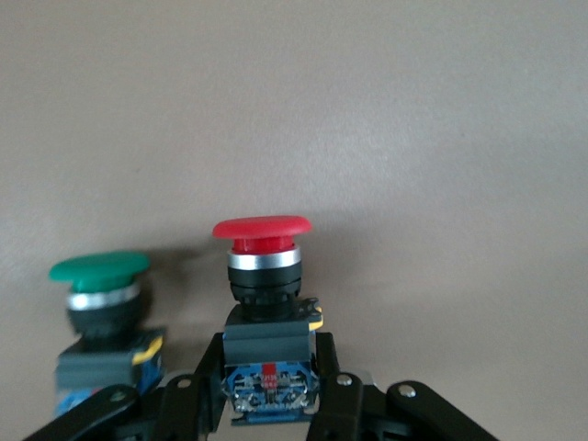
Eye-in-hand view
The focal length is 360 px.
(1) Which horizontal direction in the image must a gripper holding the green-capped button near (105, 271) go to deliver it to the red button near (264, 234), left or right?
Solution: right
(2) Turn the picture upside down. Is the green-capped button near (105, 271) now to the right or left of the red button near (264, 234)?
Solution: right
